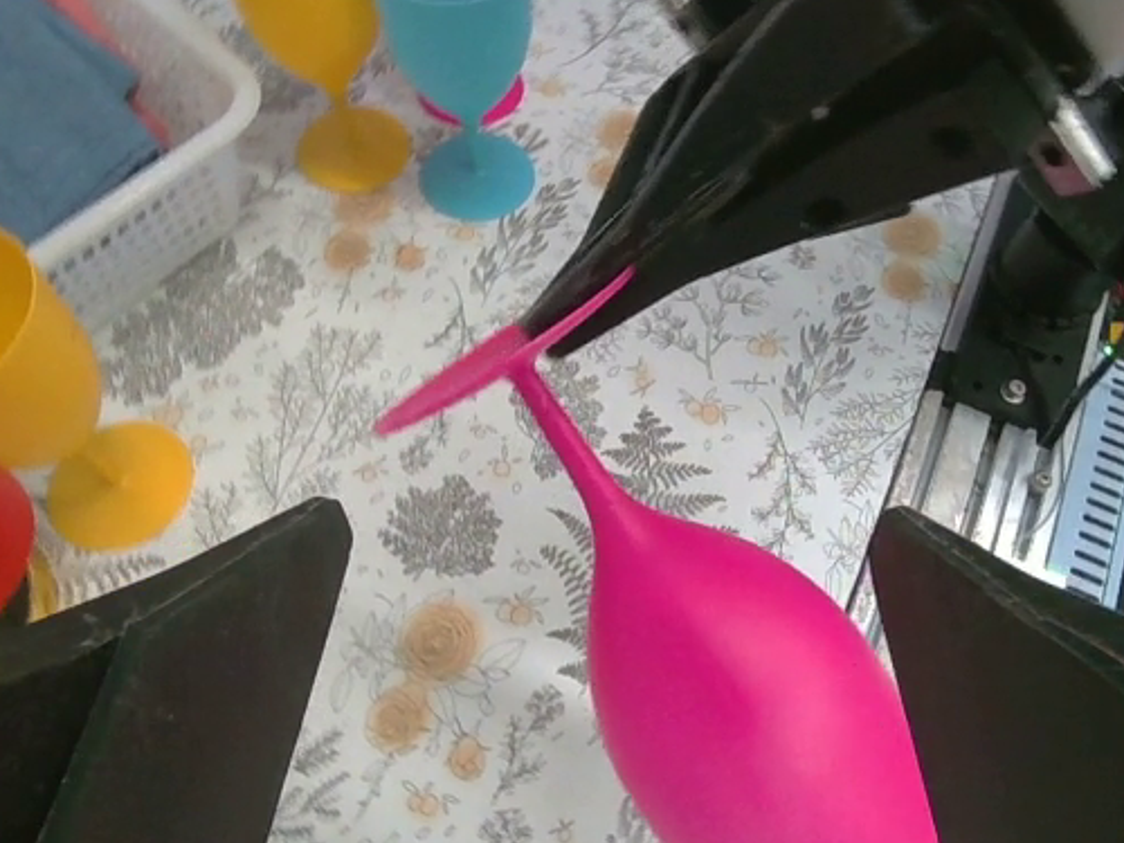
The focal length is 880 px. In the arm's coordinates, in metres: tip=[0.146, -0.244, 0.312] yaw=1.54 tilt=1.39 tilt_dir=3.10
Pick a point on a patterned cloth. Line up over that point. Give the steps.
Patterned cloth: at (457, 803)
Where the gripper would land: (574, 655)
Offset right in the picture ≈ -0.046 m
Offset up in the picture ≈ -0.019 m
Picture right, in the arm's axes = (cos(yaw), sin(yaw)) = (cos(1.54), sin(1.54)) = (0.031, 1.000)
Picture up, in the arm's axes = (-sin(yaw), cos(yaw)) = (-1.000, 0.031)
Move = offset right × picture right + offset up × picture up = -0.046 × (0.031, 1.000) + (-0.019) × (-1.000, 0.031) = (0.018, -0.047) m
New position = tip + move = (0.146, -0.244) + (0.018, -0.047) = (0.164, -0.291) m
Distance to move = √(0.018² + (-0.047)²) = 0.050 m
Lined up to begin with (within 0.02 m)? 0.050 ≥ 0.02, so no
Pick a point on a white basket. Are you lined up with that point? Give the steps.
White basket: at (127, 241)
Where the gripper would land: (574, 655)
Offset right in the picture ≈ -0.238 m
Offset up in the picture ≈ 0.244 m
Picture right, in the arm's axes = (cos(yaw), sin(yaw)) = (cos(1.54), sin(1.54)) = (0.031, 1.000)
Picture up, in the arm's axes = (-sin(yaw), cos(yaw)) = (-1.000, 0.031)
Move = offset right × picture right + offset up × picture up = -0.238 × (0.031, 1.000) + 0.244 × (-1.000, 0.031) = (-0.251, -0.230) m
New position = tip + move = (0.146, -0.244) + (-0.251, -0.230) = (-0.105, -0.474) m
Distance to move = √((-0.251)² + (-0.230)²) = 0.340 m
Lined up (within 0.02 m)? 0.340 ≥ 0.02, so no
